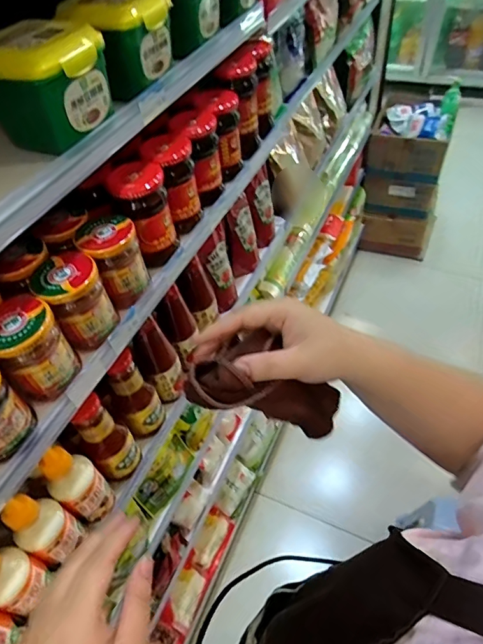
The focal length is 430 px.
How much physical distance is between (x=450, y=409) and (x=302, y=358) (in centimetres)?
15.4

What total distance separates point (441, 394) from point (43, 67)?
0.425 metres

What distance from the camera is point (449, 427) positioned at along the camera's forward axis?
0.381 m

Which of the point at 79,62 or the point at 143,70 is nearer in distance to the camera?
the point at 79,62

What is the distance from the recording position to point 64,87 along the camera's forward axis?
1.185 ft

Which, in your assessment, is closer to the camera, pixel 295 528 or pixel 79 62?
pixel 79 62

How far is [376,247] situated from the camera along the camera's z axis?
1.971 m

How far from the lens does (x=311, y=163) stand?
114.0cm

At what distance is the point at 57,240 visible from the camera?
464mm

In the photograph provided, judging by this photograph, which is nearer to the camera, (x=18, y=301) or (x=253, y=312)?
(x=253, y=312)

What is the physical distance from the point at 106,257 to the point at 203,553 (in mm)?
898

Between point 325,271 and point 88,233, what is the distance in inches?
47.66

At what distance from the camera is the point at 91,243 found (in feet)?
1.486

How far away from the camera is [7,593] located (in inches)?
17.26

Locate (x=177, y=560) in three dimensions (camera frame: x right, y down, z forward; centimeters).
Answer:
(-13.1, 48.7, 88.5)

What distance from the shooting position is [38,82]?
346mm

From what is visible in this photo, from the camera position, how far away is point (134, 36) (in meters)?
0.423

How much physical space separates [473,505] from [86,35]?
0.472m

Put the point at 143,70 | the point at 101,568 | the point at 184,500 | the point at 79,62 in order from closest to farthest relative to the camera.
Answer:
the point at 101,568, the point at 79,62, the point at 143,70, the point at 184,500

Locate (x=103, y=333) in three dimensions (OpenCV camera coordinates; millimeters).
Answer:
(-149, 12, 468)

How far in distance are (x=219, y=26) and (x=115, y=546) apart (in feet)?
1.960

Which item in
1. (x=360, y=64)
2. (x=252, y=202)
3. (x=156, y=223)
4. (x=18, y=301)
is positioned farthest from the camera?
(x=360, y=64)

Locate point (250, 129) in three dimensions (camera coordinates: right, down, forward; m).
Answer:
(0.014, -0.303, 0.684)
